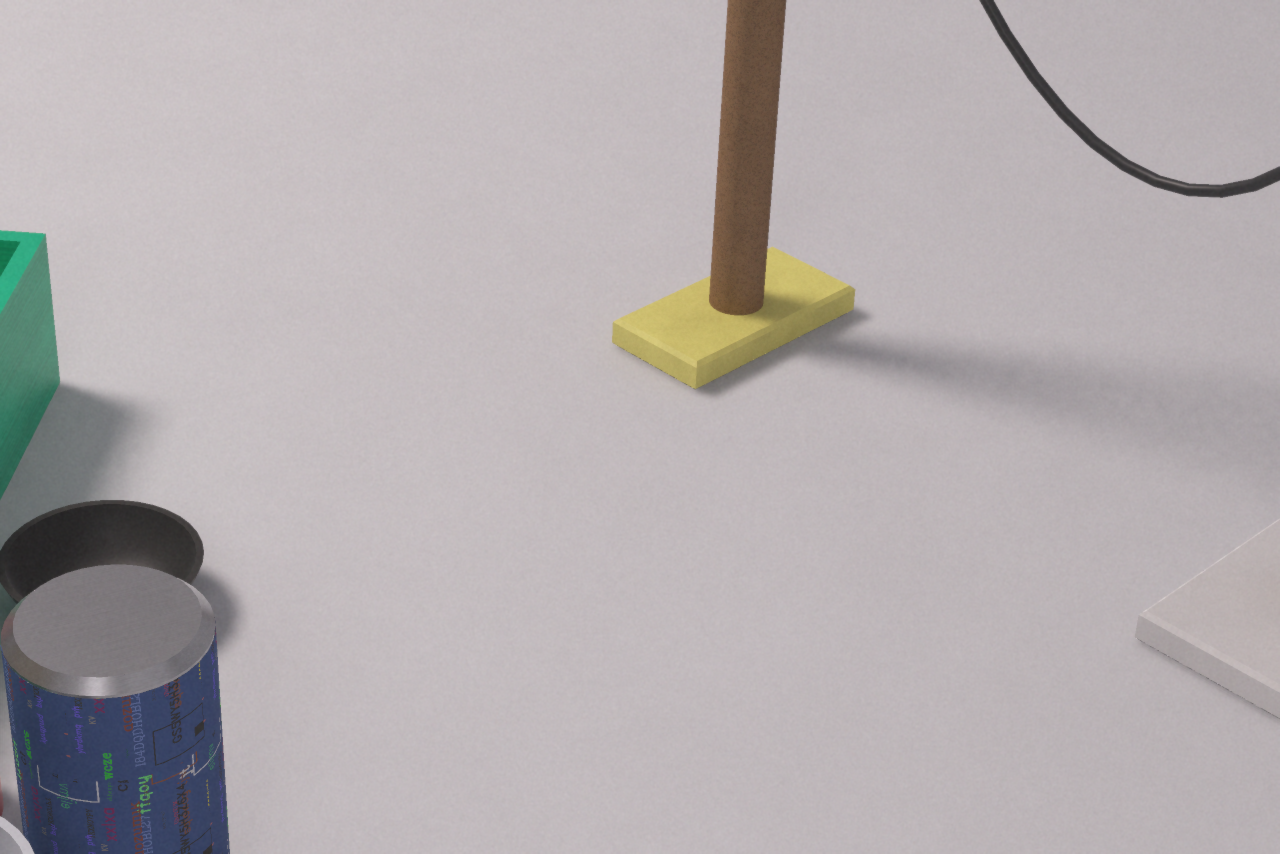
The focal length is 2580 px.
From where the camera stands, is the spot at (3,737) or the spot at (954,502) closer? spot at (3,737)
Give me the range from the camera to the spot at (750,552). In millimeters, please. No need to be exact. 1057
What's the distance between the spot at (1185,657) and the spot at (937,41)? In millimeters, please. No need to be exact. 581
what depth is the spot at (1185,657) at
In millimeters, please. No need to be exact. 1000
camera distance: the spot at (1005,284) less than the spot at (38,477)? Yes or no? No
Estimate how far from the lens the spot at (937,41) is. In millimeters, please. No need to be exact. 1489
